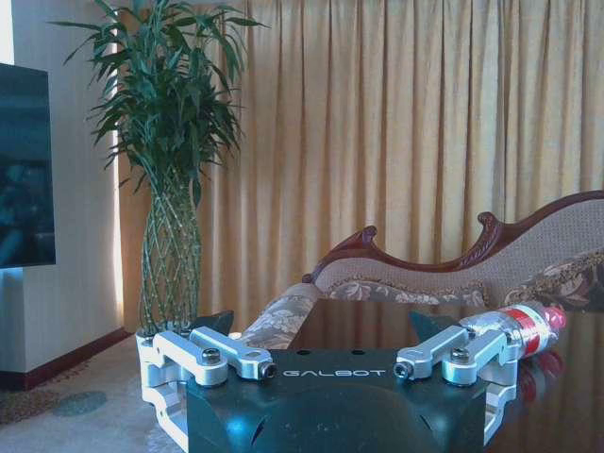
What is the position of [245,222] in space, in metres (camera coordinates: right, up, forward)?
(-0.393, 0.062, 2.522)

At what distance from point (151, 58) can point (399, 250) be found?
1727mm

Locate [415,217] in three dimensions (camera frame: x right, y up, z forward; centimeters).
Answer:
(71.0, 8.8, 236.0)

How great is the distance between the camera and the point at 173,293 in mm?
1953

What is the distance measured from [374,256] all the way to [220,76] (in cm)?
126.5

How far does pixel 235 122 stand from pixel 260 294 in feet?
3.828

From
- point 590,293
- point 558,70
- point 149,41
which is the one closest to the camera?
point 590,293

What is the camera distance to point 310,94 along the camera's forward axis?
2417 millimetres

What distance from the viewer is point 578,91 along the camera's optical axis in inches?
84.77

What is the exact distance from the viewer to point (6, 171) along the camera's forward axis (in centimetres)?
170.5

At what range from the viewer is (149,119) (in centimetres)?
170.1

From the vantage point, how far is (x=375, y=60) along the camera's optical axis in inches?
91.81

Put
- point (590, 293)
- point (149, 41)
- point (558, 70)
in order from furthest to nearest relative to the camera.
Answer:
point (558, 70), point (149, 41), point (590, 293)

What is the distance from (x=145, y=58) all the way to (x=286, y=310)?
4.424 feet

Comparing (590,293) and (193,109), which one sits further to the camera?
(193,109)

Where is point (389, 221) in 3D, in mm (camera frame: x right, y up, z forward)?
(545, 65, 2377)

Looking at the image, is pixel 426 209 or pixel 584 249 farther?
pixel 426 209

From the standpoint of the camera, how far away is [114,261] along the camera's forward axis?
2637 mm

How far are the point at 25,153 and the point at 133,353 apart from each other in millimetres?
1270

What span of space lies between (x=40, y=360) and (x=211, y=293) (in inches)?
40.46

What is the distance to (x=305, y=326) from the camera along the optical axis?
592mm

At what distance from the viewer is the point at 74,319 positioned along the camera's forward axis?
229.1 cm

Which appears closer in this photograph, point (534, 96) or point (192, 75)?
point (192, 75)
